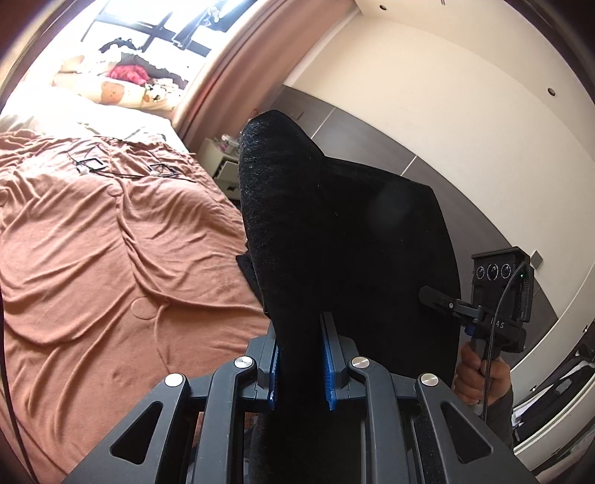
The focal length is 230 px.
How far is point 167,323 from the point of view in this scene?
33.7 centimetres

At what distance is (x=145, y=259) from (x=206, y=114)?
1.421m

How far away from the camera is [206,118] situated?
1.333 m

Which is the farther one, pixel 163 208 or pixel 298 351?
pixel 163 208

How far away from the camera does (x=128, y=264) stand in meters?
0.366

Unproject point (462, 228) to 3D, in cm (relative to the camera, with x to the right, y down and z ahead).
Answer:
(92.6, -17.0, 105.2)

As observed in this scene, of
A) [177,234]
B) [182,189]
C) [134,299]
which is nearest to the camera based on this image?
[134,299]

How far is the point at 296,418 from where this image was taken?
99 mm

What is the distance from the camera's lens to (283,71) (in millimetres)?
1418

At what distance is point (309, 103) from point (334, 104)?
0.209 metres

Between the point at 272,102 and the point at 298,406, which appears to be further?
the point at 272,102

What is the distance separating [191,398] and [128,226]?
539 mm

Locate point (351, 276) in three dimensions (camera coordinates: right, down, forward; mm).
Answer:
(37, 13, 156)

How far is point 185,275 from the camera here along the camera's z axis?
1.464 ft

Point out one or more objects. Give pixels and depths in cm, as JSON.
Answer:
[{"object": "rumpled brown bedspread", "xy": [111, 242], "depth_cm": 36.6}]

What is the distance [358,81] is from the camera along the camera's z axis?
126.2 centimetres

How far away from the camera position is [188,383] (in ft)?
0.218

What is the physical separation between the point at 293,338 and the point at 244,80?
1826 mm
